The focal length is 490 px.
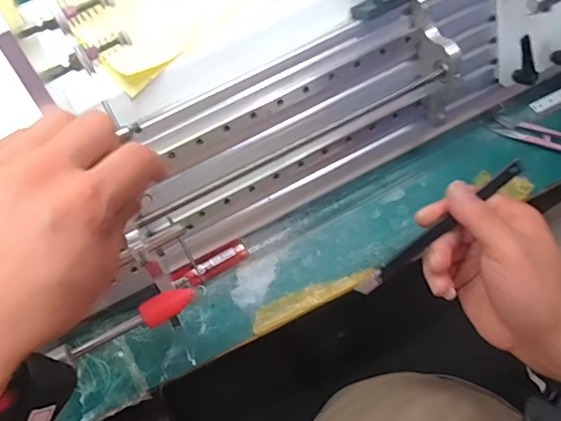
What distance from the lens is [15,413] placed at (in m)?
0.259

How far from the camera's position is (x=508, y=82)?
1.640 ft

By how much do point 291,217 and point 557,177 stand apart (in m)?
0.275

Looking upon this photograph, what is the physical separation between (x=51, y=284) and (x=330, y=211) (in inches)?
12.53

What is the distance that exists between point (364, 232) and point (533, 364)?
195 millimetres

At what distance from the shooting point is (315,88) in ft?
1.397

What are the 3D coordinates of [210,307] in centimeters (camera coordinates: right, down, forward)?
(-6.9, 9.5, 47.5)

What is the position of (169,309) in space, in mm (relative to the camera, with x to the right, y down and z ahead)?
(-82, 74, 356)

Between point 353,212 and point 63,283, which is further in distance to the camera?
point 353,212

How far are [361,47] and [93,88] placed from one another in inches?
8.81

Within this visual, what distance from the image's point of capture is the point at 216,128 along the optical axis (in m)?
0.408

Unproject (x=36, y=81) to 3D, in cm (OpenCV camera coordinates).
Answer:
(-13.9, -7.3, 28.3)

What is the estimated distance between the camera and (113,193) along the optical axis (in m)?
0.260

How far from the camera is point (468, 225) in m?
0.356

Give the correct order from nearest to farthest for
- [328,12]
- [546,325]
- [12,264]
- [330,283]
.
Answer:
[12,264] → [546,325] → [328,12] → [330,283]

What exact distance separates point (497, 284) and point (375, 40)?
229 mm

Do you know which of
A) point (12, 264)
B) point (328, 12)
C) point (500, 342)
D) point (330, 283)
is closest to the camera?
point (12, 264)

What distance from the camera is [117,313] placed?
47.1cm

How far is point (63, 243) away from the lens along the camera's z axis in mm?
239

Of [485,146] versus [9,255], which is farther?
[485,146]

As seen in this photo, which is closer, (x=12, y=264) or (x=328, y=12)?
(x=12, y=264)

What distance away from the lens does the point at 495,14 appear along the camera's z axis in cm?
47.1

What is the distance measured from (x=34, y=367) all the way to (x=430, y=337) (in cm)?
50.1
